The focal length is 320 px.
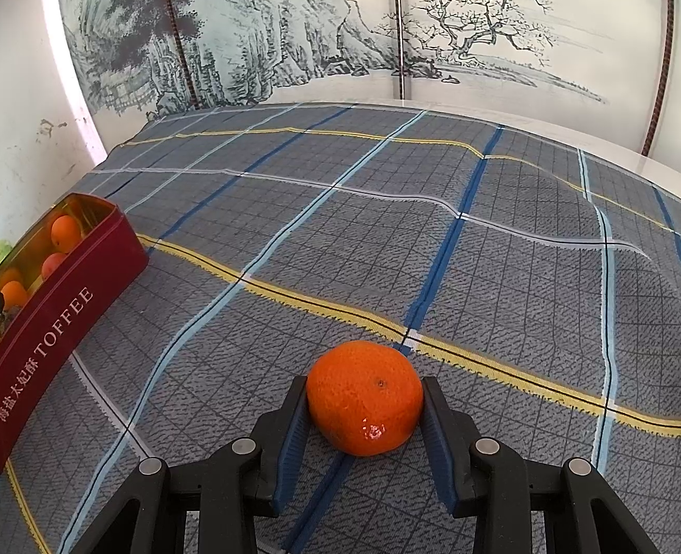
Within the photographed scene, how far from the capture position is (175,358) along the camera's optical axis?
0.15 metres

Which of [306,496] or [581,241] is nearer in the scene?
[306,496]

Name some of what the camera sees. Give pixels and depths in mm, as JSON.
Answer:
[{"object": "glossy orange mandarin", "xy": [365, 404], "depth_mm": 93}, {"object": "ink-painted landscape wall panels", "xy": [310, 26], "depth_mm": 482}]

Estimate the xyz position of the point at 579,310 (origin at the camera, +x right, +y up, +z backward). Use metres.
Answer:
(0.129, -0.016, -0.139)

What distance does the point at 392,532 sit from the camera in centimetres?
8.6

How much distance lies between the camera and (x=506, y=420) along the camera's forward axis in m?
0.11

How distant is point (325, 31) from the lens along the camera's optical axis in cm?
48.7

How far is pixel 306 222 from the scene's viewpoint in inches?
8.58

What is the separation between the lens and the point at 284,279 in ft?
0.59

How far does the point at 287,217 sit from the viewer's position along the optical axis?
22.6 cm

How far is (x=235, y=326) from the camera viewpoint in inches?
6.37

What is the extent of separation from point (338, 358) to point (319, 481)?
0.161 feet

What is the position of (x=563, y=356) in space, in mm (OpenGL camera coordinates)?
(106, -36, -123)

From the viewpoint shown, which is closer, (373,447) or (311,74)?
(373,447)

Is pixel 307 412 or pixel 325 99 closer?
pixel 307 412

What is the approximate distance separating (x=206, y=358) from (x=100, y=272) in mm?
112

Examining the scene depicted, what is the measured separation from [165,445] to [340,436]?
0.09 meters

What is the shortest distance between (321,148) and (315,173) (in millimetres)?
57
